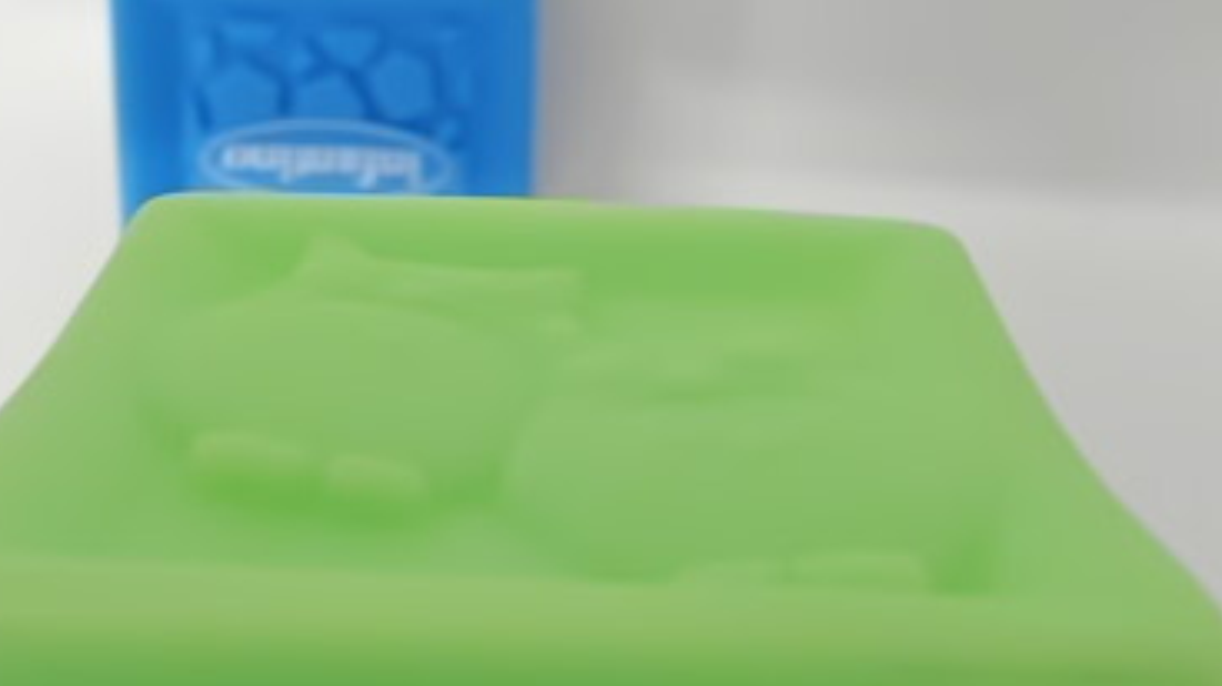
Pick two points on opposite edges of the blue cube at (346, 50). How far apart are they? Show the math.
Actual span: about 5.2 cm
Opposite edges: (117, 60), (533, 42)
Span in the image = sqrt((533 - 117)^2 + (60 - 42)^2) = 416 px
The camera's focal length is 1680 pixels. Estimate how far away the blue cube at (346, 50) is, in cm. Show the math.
Distance from the camera = focal length * actual span / span in the image = 1680 * 5.2 / 416 = 21.0 cm
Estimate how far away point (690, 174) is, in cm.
27.0
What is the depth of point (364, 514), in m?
0.078
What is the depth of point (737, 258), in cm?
10.0
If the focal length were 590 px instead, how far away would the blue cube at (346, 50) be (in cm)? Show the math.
Distance from the camera = focal length * actual span / span in the image = 590 * 5.2 / 416 = 7.4 cm
